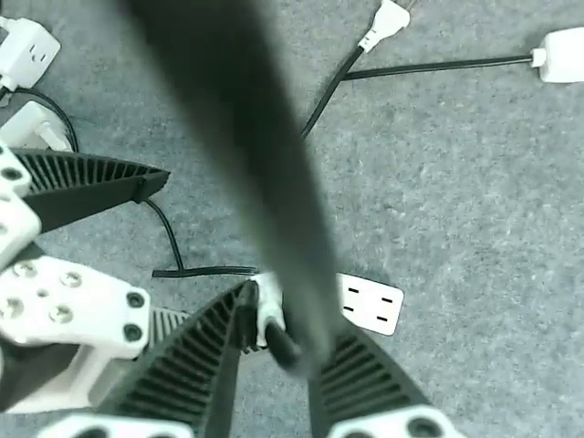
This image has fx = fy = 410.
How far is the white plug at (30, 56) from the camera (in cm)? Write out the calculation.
Actual size: about 5.2 cm
Endpoints: (30, 20), (30, 87)
Size in pixels = 87 - 20 = 67 px
Distance from the camera = focal length * actual size / size in pixels = 410 * 5.2 / 67 = 31.8 cm
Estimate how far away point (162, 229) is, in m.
0.309
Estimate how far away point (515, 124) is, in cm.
27.8
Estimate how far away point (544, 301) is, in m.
0.258
